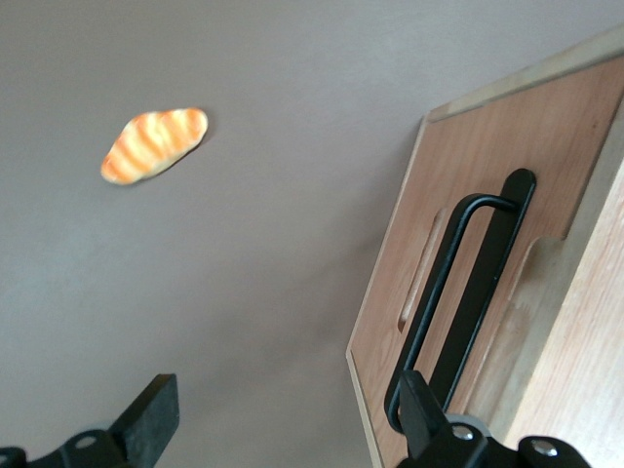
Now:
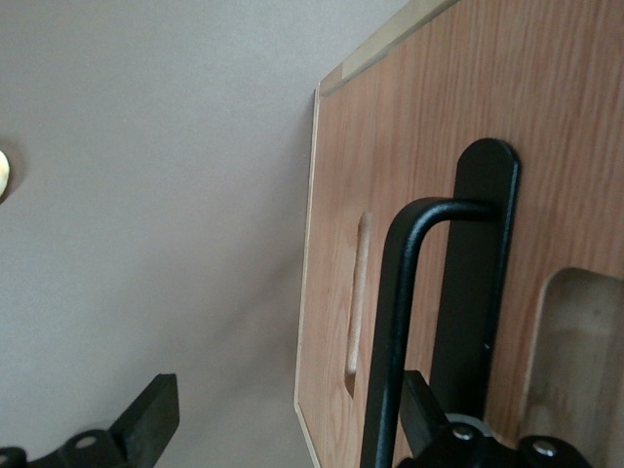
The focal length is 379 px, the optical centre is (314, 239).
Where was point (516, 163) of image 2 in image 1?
[533, 183]
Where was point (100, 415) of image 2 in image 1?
[211, 314]
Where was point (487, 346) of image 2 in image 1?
[495, 278]
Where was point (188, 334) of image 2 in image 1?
[285, 274]
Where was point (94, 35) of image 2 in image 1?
[280, 51]
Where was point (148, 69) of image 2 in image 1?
[309, 80]
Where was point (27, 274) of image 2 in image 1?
[195, 202]
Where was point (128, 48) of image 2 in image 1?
[299, 63]
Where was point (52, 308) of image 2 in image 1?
[203, 229]
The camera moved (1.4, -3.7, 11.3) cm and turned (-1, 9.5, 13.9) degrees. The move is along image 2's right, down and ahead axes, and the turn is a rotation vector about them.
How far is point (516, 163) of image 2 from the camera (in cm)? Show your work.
In image 1: (533, 183)
Lens distortion: small
Corrected for the turn = (533, 183) rotated by (1, -9.5, -13.9) degrees = (438, 140)
Disparity in x = 438 - 516 = -78 px
Pixels from centre = 438 - 314 = 124 px
Depth = (focal length * move right - pixels from centre * move ahead) / disparity = (379 * 1.4 - 124 * 11.3) / (-78) = (530.6 - 1401.2) / (-78) = -870.6 / (-78) = 11.2 cm
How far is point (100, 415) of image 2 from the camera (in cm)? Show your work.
In image 1: (211, 314)
Lens distortion: small
Corrected for the turn = (211, 314) rotated by (1, -9.5, -13.9) degrees = (163, 343)
Disparity in y = 343 - 415 = -72 px
Pixels from centre = 343 - 239 = 104 px
Depth = (focal length * move down - pixels from centre * move ahead) / disparity = (379 * (-3.7) - 104 * 11.3) / (-72) = (-1402.3 - 1175.2) / (-72) = -2577.5 / (-72) = 35.8 cm
